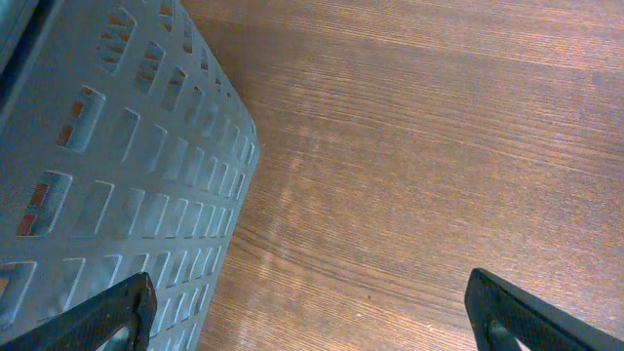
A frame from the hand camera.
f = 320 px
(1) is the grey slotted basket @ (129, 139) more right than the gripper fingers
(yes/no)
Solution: no
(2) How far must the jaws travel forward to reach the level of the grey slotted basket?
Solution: about 3.1 in
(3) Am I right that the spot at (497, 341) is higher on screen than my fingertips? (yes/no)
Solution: no
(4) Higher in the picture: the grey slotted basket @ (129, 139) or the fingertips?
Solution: the grey slotted basket @ (129, 139)
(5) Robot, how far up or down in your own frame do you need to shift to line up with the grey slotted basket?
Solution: 0.8 in up
